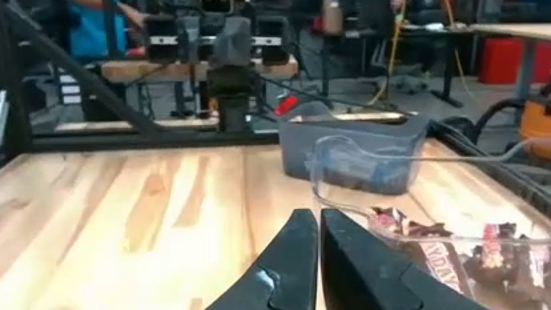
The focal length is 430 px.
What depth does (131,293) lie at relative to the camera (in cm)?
38.1

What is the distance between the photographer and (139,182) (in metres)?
0.614

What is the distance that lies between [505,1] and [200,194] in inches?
201.19

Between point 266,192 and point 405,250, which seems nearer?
point 405,250

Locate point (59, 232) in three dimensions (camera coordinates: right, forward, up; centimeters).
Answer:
(-24.0, 48.5, -8.6)

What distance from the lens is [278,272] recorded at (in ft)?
0.234

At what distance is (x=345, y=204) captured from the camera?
541mm

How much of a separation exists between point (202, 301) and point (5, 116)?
1.722 ft

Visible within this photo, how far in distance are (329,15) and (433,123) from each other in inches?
133.99

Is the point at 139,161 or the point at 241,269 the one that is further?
the point at 139,161

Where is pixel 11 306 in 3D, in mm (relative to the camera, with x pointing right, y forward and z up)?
(-222, 366, -128)

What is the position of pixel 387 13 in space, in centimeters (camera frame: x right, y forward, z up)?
(102.9, 394.6, 128.7)

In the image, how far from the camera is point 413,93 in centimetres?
459.5

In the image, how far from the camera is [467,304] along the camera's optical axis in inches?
2.41

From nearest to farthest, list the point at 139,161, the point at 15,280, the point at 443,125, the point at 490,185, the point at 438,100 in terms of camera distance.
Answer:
the point at 15,280
the point at 490,185
the point at 139,161
the point at 443,125
the point at 438,100

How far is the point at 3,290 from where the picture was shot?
38.6 centimetres

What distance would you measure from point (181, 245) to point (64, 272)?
11.1 centimetres

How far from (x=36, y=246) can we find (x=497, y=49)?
16.896 ft

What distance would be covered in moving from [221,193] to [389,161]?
223 millimetres

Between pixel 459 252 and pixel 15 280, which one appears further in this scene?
pixel 15 280

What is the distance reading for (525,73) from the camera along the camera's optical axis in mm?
3378

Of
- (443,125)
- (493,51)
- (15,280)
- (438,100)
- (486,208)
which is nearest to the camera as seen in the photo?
(15,280)

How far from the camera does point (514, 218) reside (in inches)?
19.53
